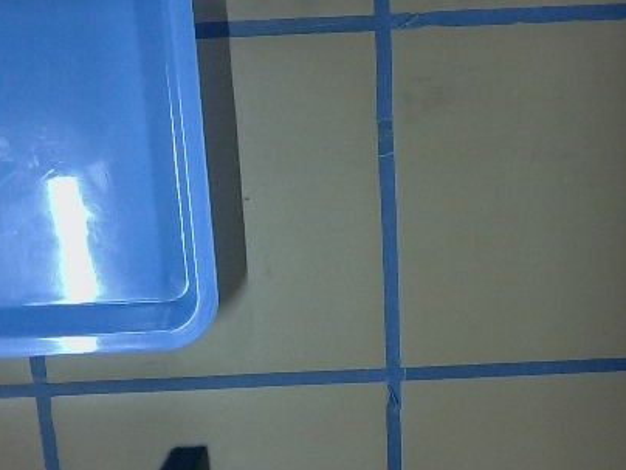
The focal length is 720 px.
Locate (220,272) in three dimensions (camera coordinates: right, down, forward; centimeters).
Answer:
(-6.2, 2.5, 49.3)

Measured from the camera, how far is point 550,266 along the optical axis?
47.6 centimetres

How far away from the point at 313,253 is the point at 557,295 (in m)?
0.17

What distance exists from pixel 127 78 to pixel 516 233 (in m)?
0.27

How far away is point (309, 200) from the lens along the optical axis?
47.6 cm

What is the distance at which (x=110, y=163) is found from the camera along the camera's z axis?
478mm

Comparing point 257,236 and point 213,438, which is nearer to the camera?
point 257,236

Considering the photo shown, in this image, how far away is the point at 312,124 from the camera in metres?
0.46

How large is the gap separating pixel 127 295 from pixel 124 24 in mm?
179

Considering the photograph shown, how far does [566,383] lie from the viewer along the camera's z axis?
49.7 centimetres

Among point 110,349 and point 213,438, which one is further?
point 213,438

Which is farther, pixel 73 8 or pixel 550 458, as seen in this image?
pixel 550 458

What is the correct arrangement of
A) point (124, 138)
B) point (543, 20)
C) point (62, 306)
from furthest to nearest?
point (62, 306)
point (124, 138)
point (543, 20)

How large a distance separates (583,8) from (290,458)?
1.202ft

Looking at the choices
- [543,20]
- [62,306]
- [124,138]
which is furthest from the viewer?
[62,306]

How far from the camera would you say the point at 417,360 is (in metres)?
0.50

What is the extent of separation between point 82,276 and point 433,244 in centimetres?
23.6

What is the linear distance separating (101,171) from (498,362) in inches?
11.71

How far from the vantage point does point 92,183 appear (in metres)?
0.48

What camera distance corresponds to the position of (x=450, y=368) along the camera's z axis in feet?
1.64

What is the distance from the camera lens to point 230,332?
0.50m

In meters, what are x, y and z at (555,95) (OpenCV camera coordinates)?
(0.156, -0.090, 0.446)

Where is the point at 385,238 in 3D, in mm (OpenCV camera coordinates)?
(48, 2, 479)
